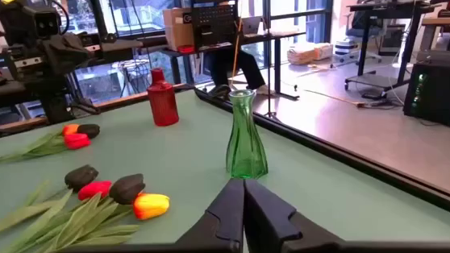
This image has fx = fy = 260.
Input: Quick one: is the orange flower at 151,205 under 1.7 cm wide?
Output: Nope
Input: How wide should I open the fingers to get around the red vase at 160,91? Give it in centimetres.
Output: 5.5 cm
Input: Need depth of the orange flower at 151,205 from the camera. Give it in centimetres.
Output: 32.5 cm
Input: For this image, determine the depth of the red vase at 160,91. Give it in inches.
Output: 22.5 in
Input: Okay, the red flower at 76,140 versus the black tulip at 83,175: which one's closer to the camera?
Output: The black tulip
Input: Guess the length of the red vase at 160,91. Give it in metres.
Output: 0.129 m
